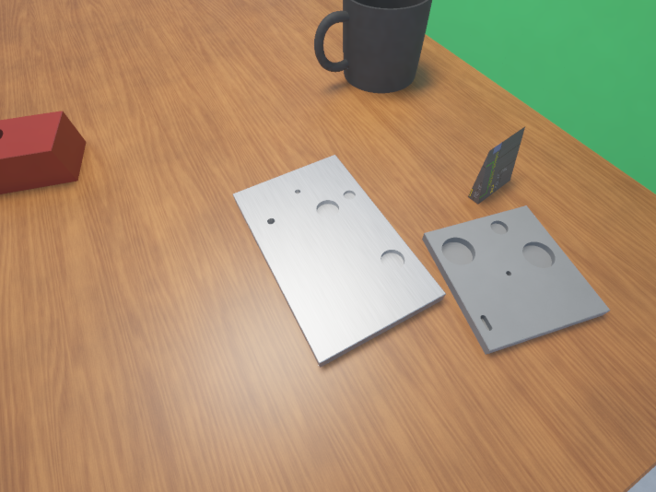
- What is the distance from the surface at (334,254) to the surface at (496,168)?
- 6 inches.
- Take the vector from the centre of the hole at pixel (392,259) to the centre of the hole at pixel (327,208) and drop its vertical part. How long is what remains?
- 3 inches.
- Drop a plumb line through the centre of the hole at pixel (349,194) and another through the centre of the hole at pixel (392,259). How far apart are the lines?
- 3 inches.
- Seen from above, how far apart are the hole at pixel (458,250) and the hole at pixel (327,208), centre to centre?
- 4 inches.
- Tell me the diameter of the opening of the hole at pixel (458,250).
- 1 inch.
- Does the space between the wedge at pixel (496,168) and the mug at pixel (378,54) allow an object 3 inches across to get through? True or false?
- True.
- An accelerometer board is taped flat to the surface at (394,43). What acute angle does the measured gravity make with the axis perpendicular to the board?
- 89 deg.
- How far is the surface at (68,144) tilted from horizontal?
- 90 deg.
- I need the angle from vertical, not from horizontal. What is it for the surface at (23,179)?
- 0 deg.
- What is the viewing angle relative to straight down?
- 33 deg.
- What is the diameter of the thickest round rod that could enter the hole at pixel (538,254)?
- 1 inch.
